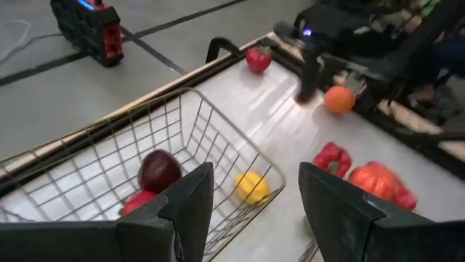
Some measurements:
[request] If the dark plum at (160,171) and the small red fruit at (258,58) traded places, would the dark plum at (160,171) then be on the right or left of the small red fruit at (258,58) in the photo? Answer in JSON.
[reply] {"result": "right"}
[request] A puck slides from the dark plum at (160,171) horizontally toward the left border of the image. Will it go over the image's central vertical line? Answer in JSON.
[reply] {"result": "no"}
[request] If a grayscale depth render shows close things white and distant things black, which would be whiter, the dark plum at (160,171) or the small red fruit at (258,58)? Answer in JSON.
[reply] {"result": "the dark plum"}
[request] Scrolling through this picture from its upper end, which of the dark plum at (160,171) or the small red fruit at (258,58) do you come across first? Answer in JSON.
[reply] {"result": "the small red fruit"}
